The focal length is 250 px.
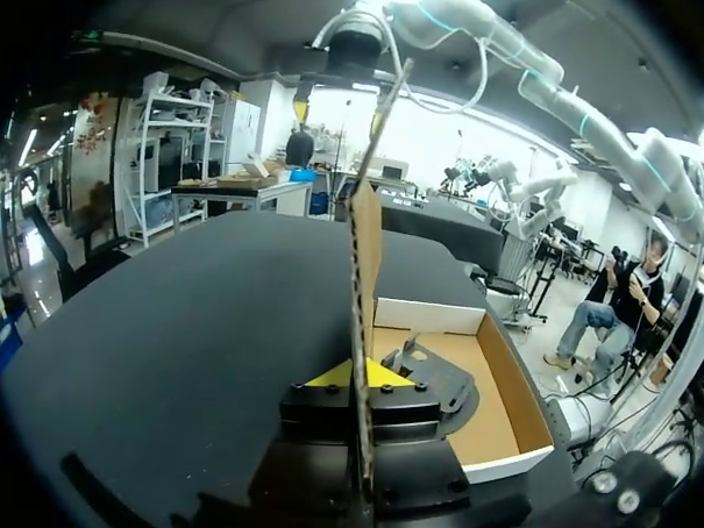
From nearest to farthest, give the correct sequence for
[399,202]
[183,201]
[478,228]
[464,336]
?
[464,336], [478,228], [399,202], [183,201]

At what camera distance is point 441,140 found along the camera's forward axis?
3.97 metres

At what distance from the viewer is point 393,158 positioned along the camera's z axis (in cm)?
425.5

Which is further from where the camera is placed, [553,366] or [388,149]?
[388,149]

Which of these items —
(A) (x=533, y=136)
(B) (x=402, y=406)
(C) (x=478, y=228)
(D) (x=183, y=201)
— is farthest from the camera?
(A) (x=533, y=136)

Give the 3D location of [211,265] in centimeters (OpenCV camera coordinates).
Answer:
(-24.7, 0.1, 37.9)

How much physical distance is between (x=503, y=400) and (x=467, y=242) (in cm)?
108.2

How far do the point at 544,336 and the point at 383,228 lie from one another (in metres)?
1.71

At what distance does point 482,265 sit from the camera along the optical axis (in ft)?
3.85

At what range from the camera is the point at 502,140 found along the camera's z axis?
145.87 inches

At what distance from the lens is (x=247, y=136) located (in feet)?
11.20

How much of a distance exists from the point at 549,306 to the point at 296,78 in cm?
541.7

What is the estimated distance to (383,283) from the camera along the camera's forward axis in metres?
0.41

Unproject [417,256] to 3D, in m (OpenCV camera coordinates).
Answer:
(0.151, -0.018, 0.557)

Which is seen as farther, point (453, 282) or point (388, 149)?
point (388, 149)

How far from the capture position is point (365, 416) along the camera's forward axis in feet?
0.20

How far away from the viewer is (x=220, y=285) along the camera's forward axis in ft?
1.07

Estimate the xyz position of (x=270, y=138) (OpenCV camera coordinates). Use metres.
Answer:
(-1.547, -2.384, 4.038)

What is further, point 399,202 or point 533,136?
point 533,136

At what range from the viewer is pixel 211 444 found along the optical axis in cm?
12.2

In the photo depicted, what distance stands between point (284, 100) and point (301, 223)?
15.658ft

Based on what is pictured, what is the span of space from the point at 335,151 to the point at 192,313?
15.173 feet

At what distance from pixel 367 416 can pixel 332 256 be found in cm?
42.7
